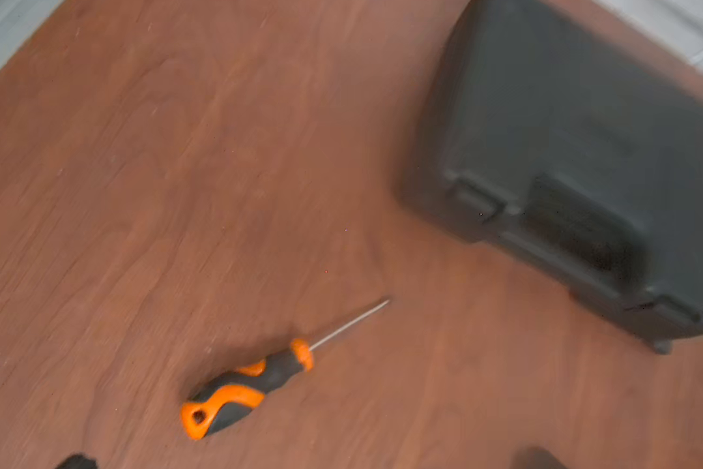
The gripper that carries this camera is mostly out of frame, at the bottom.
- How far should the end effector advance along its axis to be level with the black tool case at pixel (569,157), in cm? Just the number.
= 22.5
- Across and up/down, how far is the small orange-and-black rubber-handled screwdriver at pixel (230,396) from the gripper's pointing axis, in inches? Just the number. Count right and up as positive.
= [-1.7, -4.1]
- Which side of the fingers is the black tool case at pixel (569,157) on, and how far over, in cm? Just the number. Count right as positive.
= 18.0
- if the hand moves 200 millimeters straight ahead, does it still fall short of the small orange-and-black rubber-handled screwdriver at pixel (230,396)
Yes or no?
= no
